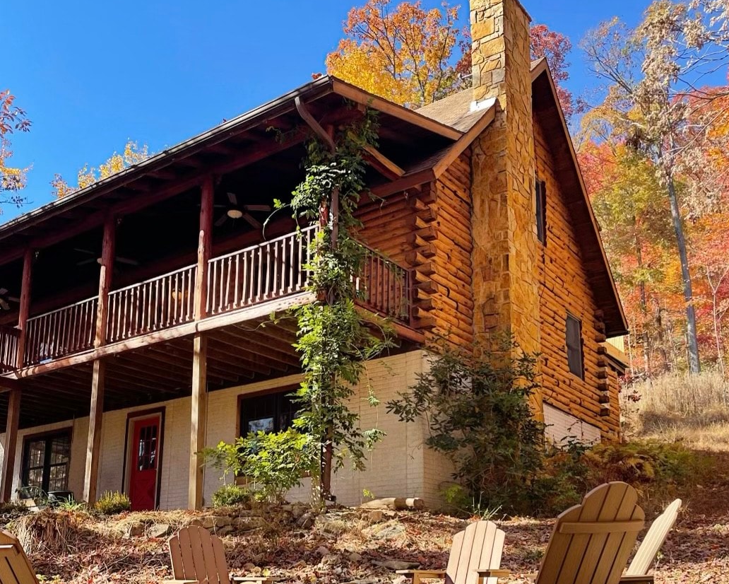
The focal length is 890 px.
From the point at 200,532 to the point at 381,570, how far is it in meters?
2.20

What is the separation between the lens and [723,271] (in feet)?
93.9

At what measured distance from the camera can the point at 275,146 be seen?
13065 millimetres

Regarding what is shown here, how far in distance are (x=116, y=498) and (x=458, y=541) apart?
25.5ft

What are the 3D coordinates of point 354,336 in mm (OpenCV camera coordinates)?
(-137, 599, 11888)

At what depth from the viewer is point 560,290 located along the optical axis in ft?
57.8

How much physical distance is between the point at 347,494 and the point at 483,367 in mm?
2820

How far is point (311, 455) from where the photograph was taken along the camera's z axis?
11.4 meters

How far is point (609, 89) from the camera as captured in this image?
112 ft

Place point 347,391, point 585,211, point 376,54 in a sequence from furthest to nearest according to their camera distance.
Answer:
1. point 376,54
2. point 585,211
3. point 347,391

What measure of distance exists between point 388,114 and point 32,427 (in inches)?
465

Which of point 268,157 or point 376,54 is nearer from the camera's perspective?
point 268,157

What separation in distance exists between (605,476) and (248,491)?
6.00 meters

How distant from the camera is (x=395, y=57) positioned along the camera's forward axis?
31.2 meters

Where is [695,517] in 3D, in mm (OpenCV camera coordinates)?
(4277, 2918, 11537)

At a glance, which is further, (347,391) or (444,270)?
(444,270)

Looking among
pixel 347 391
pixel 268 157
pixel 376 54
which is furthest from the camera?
pixel 376 54

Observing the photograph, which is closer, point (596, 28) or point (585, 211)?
point (585, 211)

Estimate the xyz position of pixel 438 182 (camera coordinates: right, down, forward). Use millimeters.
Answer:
(1196, -1780, 14444)

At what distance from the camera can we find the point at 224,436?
51.8 feet

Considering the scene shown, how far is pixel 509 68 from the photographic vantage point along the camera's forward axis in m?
16.1

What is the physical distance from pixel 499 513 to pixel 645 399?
43.2ft

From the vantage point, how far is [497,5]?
1650 centimetres
